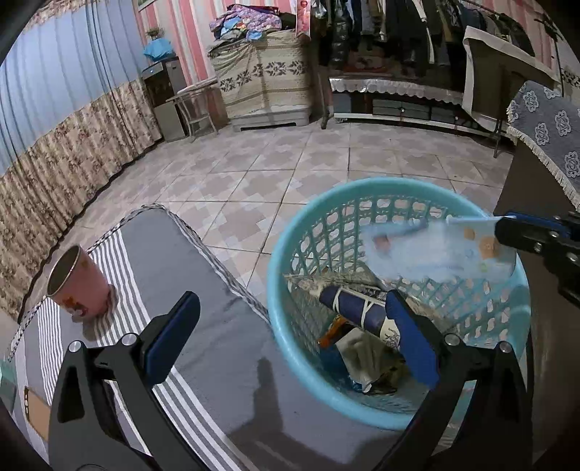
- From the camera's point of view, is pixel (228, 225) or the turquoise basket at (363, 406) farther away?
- pixel (228, 225)
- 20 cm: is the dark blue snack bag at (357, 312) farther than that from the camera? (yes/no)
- no
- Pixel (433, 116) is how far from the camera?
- 143.0 cm
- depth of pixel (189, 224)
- 106.8 cm
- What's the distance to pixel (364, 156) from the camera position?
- 127.2 cm
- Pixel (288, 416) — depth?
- 11.0 cm
